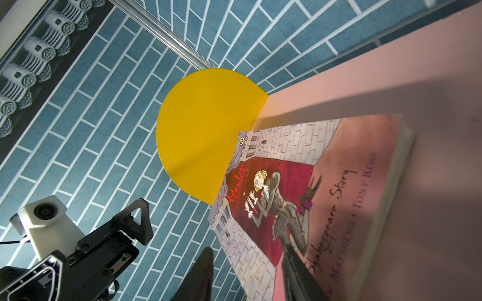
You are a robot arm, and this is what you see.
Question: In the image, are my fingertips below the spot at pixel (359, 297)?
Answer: no

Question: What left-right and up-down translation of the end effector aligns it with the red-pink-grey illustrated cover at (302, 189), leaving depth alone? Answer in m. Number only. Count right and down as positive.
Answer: (0.041, -0.013)

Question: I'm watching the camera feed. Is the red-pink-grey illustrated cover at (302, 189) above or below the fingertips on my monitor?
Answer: above

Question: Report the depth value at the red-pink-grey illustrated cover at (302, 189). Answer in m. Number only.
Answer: 0.122

